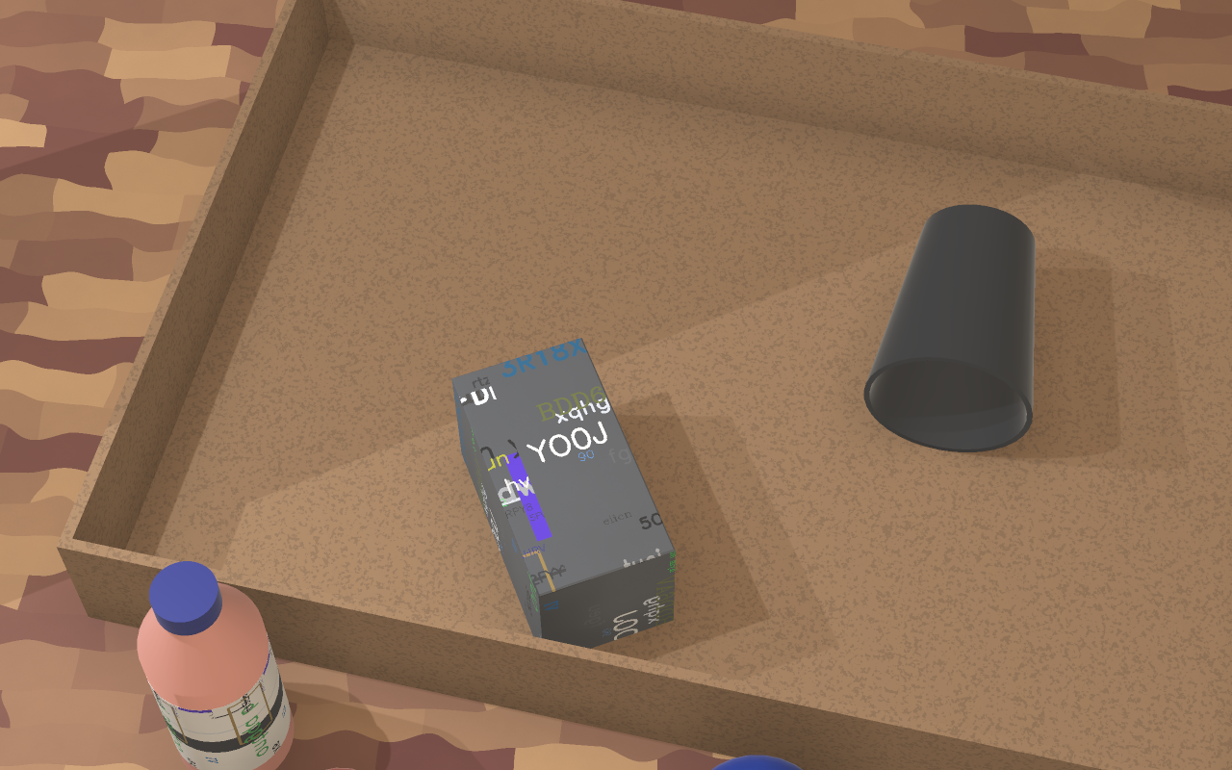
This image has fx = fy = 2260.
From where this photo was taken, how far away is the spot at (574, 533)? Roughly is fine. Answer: ~43 inches
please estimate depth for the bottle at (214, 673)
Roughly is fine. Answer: ~39 inches
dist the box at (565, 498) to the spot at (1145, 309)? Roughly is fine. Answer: ~14 inches
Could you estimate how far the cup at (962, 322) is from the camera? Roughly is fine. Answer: ~45 inches
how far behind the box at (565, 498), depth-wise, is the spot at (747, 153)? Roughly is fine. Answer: ~8 inches
